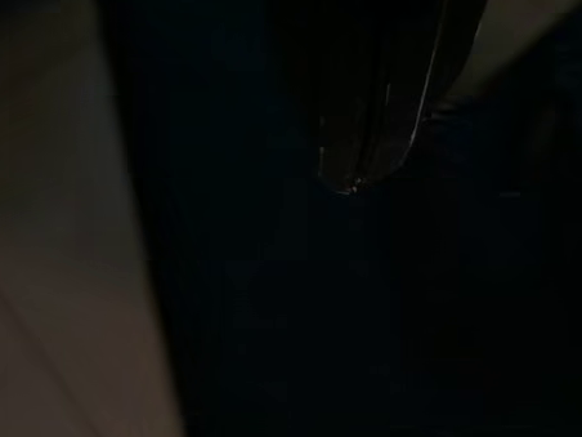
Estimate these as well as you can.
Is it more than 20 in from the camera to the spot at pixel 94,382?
yep

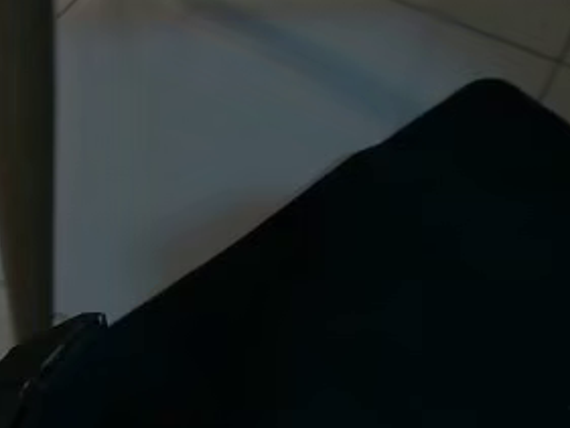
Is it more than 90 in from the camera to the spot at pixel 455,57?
nope

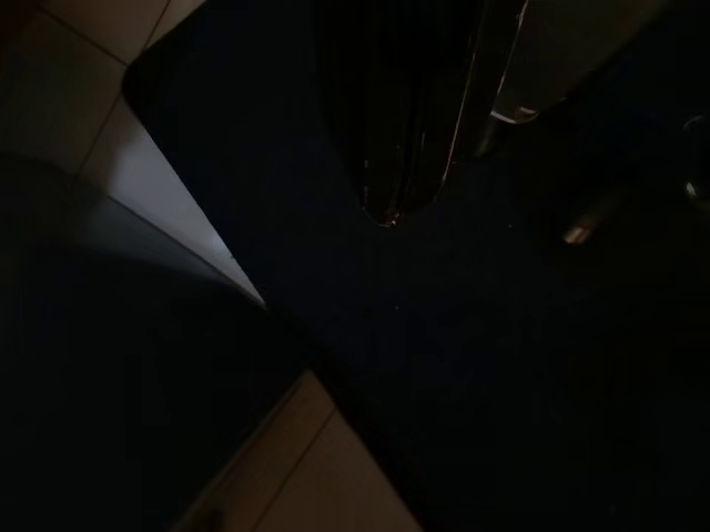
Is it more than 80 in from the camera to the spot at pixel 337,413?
nope

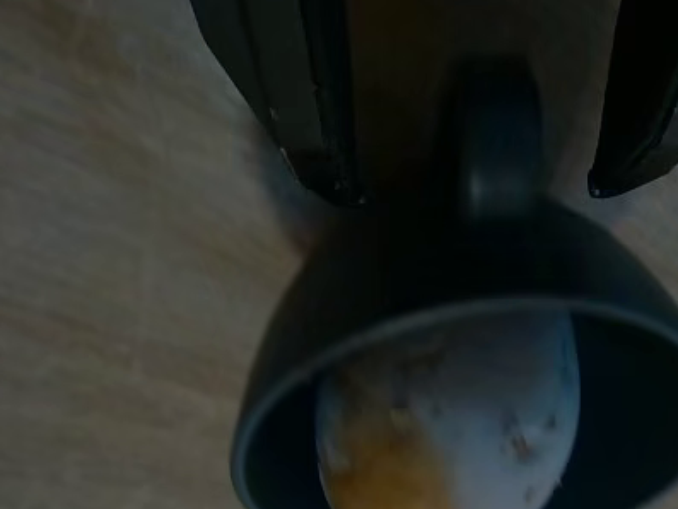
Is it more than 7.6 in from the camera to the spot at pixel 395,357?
nope

